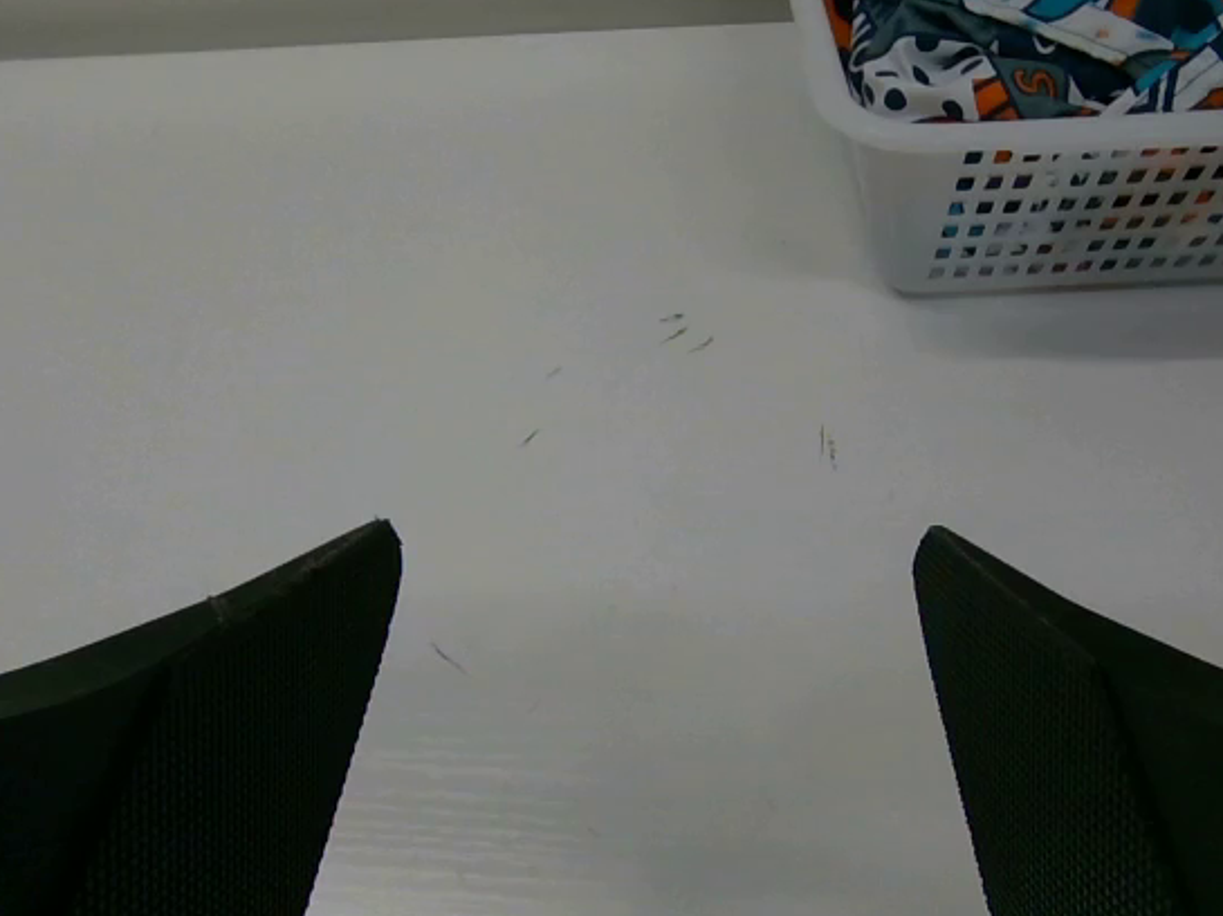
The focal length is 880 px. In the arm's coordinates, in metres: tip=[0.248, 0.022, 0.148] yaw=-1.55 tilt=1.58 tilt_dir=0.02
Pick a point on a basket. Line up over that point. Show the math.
Basket: at (1073, 212)
Where the gripper would land: (709, 810)
Gap right in the image ≈ 0.146 m
Gap up in the image ≈ 0.205 m
Image right, in the arm's axes = (cos(yaw), sin(yaw)) = (cos(-1.55), sin(-1.55)) = (0.021, -1.000)
Image up, in the arm's axes = (-sin(yaw), cos(yaw)) = (1.000, 0.021)
Move = gap right × image right + gap up × image up = 0.146 × (0.021, -1.000) + 0.205 × (1.000, 0.021) = (0.208, -0.142) m
Target = tip + move = (0.248, 0.022) + (0.208, -0.142) = (0.456, -0.120) m
Length of the move = √(0.208² + (-0.142)²) = 0.252 m
Lined up to begin with (within 0.02 m)? 0.252 ≥ 0.02, so no
